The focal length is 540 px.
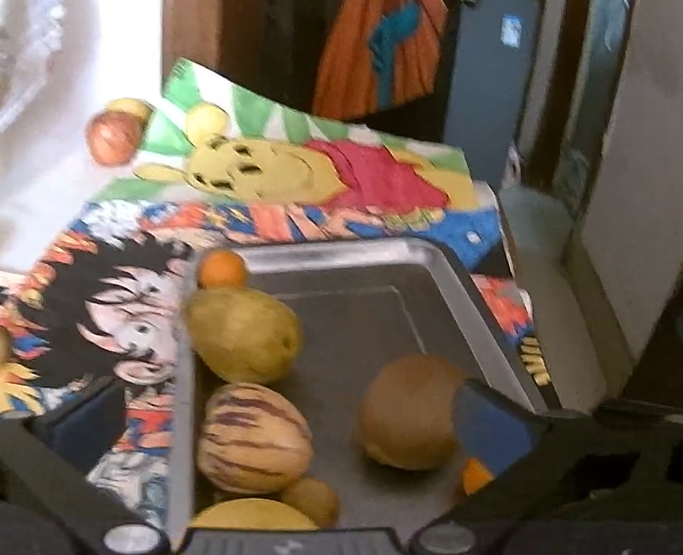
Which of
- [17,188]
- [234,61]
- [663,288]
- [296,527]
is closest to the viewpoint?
[296,527]

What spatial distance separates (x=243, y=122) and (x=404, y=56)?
0.693m

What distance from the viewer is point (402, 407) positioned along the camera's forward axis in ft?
0.821

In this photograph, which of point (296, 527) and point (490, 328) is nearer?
point (296, 527)

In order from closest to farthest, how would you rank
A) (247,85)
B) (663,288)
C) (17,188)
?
(17,188), (247,85), (663,288)

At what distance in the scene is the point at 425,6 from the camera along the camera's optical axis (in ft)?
3.873

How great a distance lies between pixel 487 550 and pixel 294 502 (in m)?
0.179

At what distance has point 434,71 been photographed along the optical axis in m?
1.377

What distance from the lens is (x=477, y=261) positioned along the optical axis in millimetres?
427

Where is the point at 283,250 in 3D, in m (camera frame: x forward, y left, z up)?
(0.411, 0.045, 0.021)

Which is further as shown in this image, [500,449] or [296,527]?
[296,527]

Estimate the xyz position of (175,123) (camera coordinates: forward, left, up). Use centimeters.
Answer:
(58.8, 19.2, 18.0)

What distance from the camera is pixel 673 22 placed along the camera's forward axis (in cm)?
108.1

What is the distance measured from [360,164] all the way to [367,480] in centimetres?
41.7

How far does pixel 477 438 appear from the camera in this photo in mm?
125

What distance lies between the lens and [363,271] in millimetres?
406

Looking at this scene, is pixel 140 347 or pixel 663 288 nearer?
pixel 140 347

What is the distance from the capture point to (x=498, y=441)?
0.377ft

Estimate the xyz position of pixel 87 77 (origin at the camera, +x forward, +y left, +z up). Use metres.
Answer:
(0.552, 0.298, 0.237)

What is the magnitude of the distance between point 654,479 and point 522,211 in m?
2.189

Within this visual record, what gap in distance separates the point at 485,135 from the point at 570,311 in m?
0.760

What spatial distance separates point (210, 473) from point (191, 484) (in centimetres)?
1.6

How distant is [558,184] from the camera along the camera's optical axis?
233.0 centimetres
